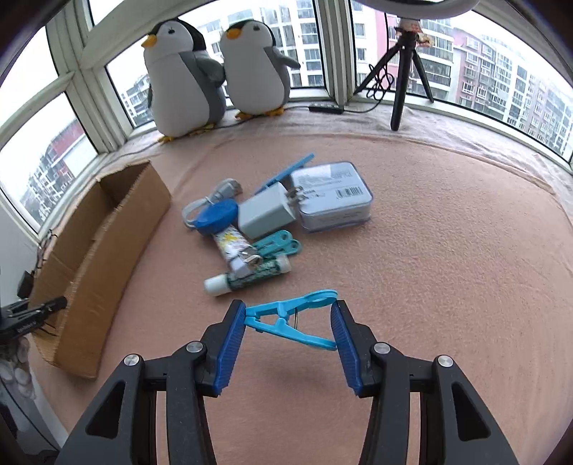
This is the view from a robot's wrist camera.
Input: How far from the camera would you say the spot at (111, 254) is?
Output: approx. 17.3 cm
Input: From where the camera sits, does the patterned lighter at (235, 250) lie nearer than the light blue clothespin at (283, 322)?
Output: no
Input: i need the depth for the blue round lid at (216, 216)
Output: approx. 20.3 cm
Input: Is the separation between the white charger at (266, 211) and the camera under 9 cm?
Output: no
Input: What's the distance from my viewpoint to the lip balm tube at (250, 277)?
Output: approx. 17.1 cm
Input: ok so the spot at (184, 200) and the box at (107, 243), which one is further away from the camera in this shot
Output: the spot at (184, 200)
